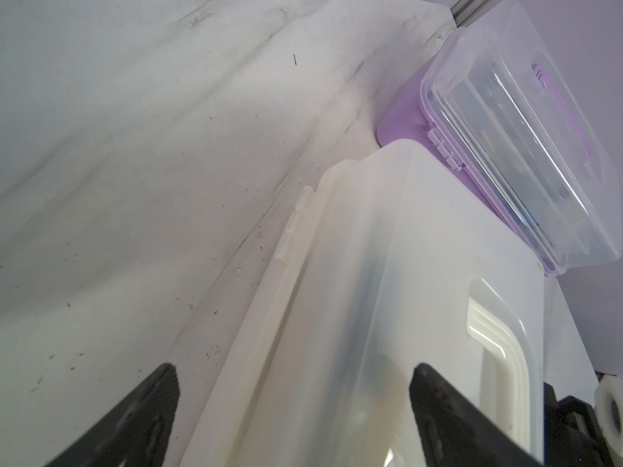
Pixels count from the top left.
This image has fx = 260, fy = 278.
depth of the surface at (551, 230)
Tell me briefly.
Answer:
Close to 297 millimeters.
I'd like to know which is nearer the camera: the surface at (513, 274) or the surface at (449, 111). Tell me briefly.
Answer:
the surface at (513, 274)
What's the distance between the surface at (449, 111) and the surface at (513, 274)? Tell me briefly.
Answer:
About 161 millimeters.
